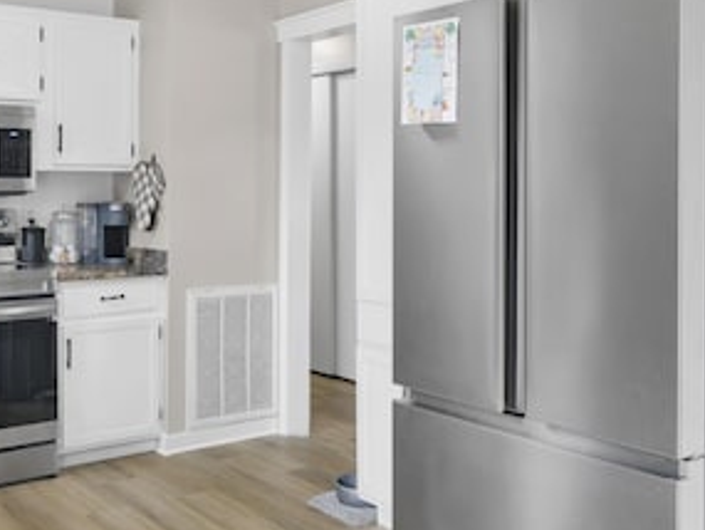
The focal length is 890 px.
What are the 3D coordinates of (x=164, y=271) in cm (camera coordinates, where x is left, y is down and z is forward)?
(94, 3, 441)

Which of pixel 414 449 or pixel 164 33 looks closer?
pixel 414 449

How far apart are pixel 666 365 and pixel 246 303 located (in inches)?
115

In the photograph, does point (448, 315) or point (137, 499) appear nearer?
point (448, 315)

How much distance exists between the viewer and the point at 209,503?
3803mm

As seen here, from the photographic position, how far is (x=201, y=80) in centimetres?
445

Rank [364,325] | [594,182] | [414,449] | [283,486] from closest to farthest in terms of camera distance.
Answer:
[594,182]
[414,449]
[364,325]
[283,486]

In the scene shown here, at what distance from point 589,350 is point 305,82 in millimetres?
2887

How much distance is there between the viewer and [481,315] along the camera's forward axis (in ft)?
8.02

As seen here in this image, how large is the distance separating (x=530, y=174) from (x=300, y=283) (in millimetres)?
2609

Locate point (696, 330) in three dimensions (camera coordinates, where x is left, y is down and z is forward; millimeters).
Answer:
(-783, 145, 2072)

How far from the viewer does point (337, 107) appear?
6123 mm

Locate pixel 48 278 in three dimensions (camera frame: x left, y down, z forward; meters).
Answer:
(1.40, 0.06, 4.06)

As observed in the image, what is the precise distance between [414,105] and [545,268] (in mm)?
663

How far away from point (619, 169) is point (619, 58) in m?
0.26

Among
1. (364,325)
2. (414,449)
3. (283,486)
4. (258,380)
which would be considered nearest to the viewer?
(414,449)

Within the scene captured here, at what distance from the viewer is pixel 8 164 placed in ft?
13.6

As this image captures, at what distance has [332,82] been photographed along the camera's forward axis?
6.15 m

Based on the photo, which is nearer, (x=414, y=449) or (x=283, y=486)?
(x=414, y=449)

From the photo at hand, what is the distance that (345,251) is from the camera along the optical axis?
20.2 ft

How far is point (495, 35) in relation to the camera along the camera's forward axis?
2403 mm

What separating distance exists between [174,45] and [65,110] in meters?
0.63

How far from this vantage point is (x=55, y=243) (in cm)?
461
